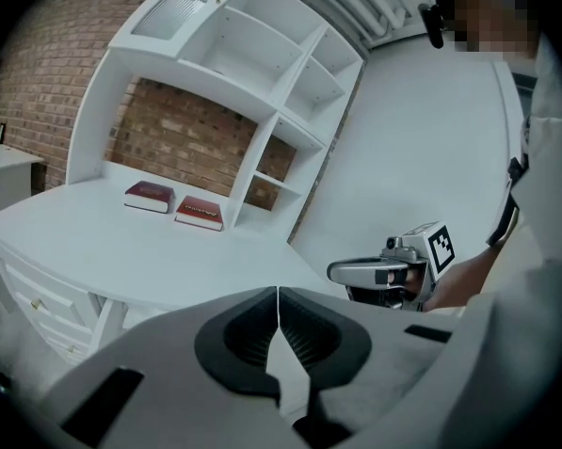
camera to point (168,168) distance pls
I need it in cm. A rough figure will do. 58 cm
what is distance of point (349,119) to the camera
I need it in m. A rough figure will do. 0.91 m
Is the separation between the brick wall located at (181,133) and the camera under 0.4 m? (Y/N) N
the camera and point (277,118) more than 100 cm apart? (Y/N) N
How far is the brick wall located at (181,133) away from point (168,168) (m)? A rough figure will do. 0.19 m
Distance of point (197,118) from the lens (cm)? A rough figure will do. 55 cm
